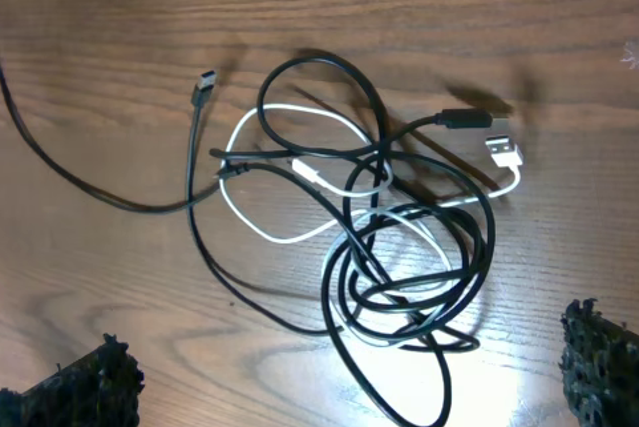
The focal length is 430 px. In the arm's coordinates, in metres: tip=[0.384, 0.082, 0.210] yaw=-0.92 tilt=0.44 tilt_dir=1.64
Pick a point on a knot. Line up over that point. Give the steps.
Knot: at (380, 146)
Going straight down, the gripper lands at: (449, 204)
Offset right in the picture: about -0.049 m
Offset up in the picture: about 0.037 m
Picture right, in the arm's axes = (cos(yaw), sin(yaw)) = (cos(-0.92), sin(-0.92)) = (0.606, -0.796)
Picture up, in the arm's axes = (-sin(yaw), cos(yaw)) = (0.796, 0.606)
Move = offset right * picture right + offset up * picture up = -0.049 * (0.606, -0.796) + 0.037 * (0.796, 0.606) = (0.000, 0.061) m
Target = tip + move = (0.384, 0.082) + (0.000, 0.061) = (0.384, 0.143) m
Distance to move = sqrt(0.000^2 + 0.061^2) = 0.061 m
Lined up before moving (within 0.02 m)? 0.061 >= 0.02, so no
